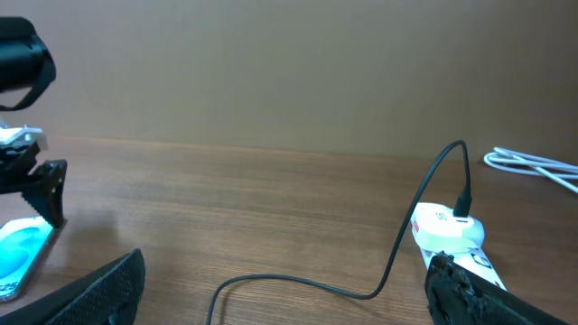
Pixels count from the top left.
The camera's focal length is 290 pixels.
Tell me the sideways offset of the phone at (x=27, y=234) relative to the end effector.
Relative to the jaws, the side-to-side position of the phone at (x=27, y=234) is 0.331 m to the left.
What's the camera depth reading for the phone at (x=27, y=234)?
The scene depth at the phone at (x=27, y=234) is 0.369 m.
